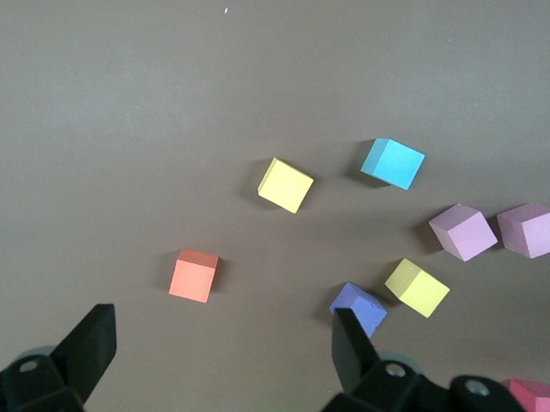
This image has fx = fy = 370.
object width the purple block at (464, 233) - 7.9 centimeters.
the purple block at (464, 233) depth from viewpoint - 57.0 centimeters.
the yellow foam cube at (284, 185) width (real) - 6.7 centimeters.
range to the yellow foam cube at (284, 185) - 55.9 centimeters.
